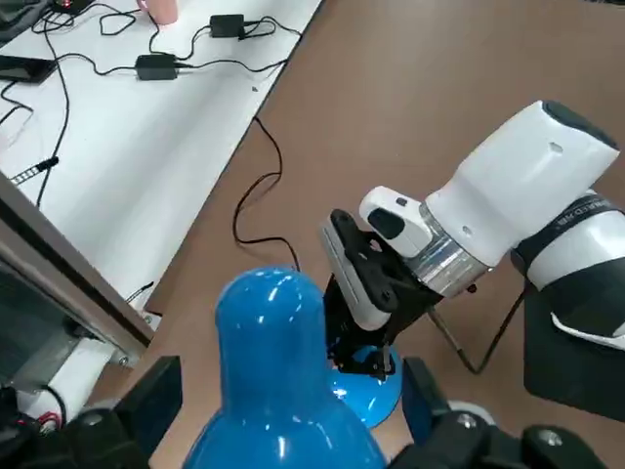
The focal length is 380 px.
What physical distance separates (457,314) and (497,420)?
5.49 inches

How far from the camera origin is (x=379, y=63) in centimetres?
87.2

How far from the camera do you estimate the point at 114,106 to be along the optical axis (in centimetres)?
80.5

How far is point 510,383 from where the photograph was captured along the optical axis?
478 mm

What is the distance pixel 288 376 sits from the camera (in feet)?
0.453

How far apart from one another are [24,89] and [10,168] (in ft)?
0.851

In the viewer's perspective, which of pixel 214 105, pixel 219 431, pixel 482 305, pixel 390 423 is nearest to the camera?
pixel 219 431

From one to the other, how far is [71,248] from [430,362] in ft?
1.409

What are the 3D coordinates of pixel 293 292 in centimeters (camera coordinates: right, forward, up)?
(-0.8, 14.3, -2.0)

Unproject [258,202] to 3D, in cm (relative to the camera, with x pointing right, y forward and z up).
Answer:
(-9.5, 64.5, 6.3)

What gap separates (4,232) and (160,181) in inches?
16.74

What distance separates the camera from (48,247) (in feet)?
1.017

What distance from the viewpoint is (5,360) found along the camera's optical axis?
454 millimetres

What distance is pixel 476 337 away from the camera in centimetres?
51.2

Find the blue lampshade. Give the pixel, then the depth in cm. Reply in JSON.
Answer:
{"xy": [278, 391], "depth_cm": 13.7}

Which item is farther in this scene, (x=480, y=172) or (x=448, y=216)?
(x=448, y=216)

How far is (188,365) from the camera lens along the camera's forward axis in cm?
49.3

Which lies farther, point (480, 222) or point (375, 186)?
point (375, 186)
